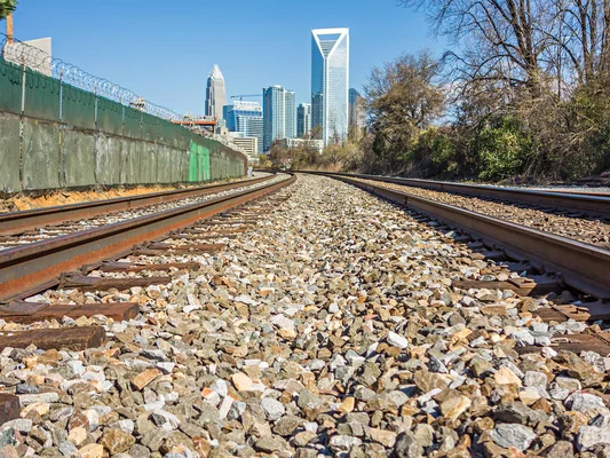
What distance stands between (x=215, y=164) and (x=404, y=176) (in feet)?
51.3

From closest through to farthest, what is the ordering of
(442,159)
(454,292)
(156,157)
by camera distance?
(454,292)
(156,157)
(442,159)

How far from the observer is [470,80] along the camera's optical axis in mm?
26665

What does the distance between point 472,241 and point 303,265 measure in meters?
2.09

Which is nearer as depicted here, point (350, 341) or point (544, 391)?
point (544, 391)

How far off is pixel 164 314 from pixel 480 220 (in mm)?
4527

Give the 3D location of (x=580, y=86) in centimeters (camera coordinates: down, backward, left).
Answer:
(-589, -2226, -1139)

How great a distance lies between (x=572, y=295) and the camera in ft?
12.3

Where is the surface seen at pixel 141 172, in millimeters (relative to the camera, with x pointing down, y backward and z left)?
(-2001, -18811, 5783)

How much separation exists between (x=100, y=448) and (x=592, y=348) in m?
2.32

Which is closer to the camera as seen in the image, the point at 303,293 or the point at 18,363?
the point at 18,363

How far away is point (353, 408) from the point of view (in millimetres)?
2361

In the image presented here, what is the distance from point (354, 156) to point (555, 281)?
2457 inches

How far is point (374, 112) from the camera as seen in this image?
167 feet

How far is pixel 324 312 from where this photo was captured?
383 centimetres

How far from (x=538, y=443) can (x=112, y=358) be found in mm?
1981

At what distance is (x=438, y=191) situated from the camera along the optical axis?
1725 cm

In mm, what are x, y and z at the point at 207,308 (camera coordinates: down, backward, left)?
(570, -3823, 697)

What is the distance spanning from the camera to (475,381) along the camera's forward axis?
2.45 metres

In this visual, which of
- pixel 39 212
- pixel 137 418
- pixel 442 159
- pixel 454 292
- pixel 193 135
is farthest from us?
pixel 442 159

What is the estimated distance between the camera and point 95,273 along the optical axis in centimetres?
469

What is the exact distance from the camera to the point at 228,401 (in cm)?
237

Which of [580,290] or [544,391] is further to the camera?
[580,290]
